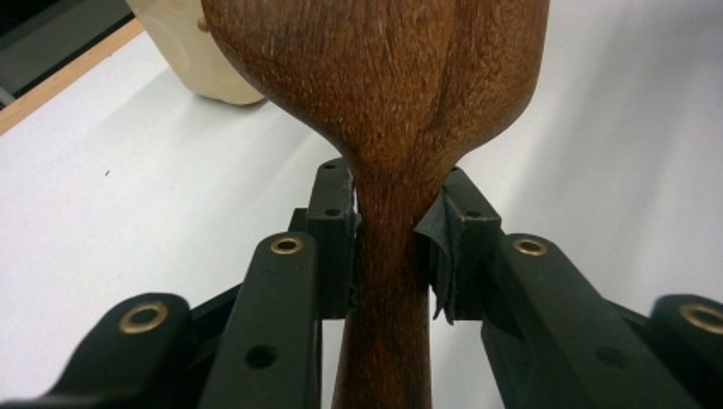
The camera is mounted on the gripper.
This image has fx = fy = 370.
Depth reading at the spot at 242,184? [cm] 22.7 cm
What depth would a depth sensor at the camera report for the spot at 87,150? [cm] 27.9 cm
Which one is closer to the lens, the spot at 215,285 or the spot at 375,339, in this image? The spot at 375,339
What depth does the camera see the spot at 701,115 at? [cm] 19.4 cm
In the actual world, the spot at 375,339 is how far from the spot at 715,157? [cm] 20.2 cm
